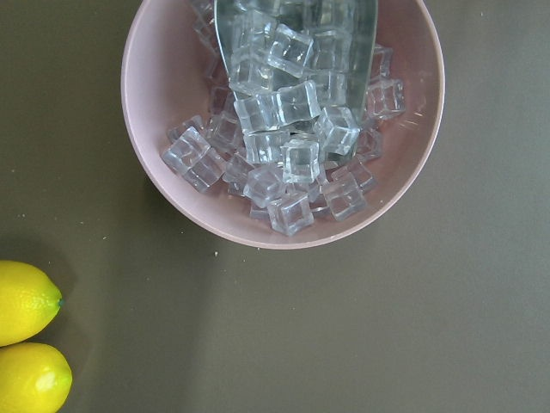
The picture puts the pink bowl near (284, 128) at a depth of 26.3 cm.
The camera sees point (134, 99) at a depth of 25.6 cm.
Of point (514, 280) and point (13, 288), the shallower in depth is point (13, 288).
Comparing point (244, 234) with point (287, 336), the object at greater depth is point (287, 336).
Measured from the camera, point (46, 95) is 34.6 cm away.
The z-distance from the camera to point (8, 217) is 35.3 cm.
